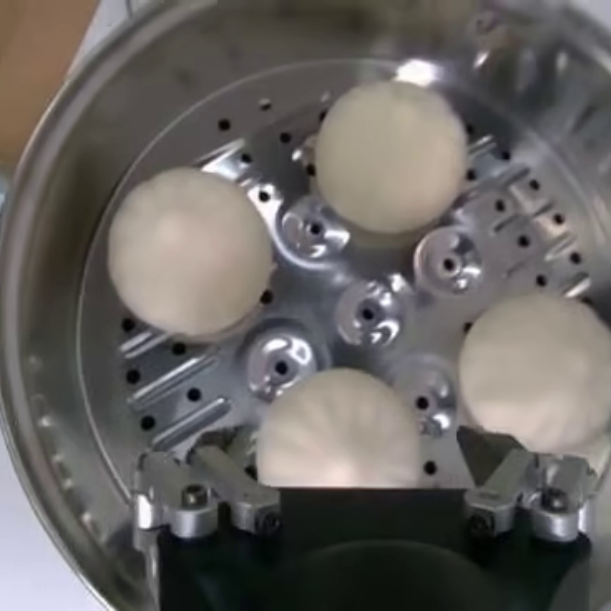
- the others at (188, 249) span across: 7.1 cm
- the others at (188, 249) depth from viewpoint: 22.6 cm
